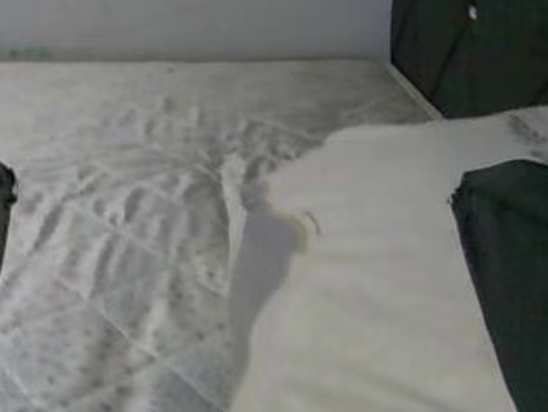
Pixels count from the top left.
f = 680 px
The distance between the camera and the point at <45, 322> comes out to 54.1 centimeters.
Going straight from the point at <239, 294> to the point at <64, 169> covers 44.9 centimeters.
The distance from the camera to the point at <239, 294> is 46.3 centimeters.
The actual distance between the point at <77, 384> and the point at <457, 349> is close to 29.5 centimeters.
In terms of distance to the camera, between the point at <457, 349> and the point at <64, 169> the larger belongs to the point at <64, 169>.
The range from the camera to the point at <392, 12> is 131.1 centimeters.
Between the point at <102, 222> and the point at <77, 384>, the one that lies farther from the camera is the point at <102, 222>.
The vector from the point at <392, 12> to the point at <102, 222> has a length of 82.2 centimeters.
